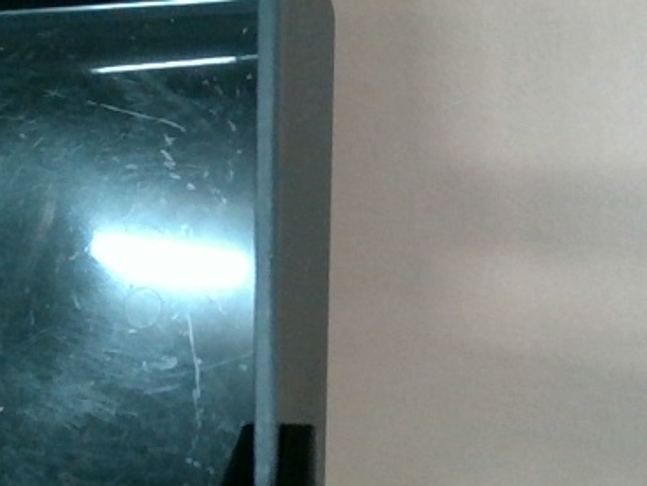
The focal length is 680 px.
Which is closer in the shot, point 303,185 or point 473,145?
point 303,185

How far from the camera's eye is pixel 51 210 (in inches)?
10.08

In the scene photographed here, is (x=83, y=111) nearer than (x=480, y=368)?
Yes

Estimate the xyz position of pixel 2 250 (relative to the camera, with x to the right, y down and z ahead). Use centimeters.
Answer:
(-12.3, 0.3, 26.1)

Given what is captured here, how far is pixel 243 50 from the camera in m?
0.241

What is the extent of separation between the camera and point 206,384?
0.251 meters

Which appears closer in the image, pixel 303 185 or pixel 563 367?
pixel 303 185

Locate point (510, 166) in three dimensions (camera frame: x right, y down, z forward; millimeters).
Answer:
(72, -30, 263)

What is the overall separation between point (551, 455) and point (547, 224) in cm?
9.8

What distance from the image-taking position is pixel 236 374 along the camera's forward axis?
0.248m

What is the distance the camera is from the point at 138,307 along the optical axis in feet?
0.830

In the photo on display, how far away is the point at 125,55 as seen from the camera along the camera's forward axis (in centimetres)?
24.7

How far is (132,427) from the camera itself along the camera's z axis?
0.841 feet

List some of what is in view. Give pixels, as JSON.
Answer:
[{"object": "wall", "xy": [294, 150]}]

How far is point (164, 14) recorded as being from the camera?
0.244 m

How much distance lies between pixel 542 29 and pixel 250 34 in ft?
0.355

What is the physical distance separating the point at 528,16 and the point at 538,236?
84 millimetres

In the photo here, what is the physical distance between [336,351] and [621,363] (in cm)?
11.5
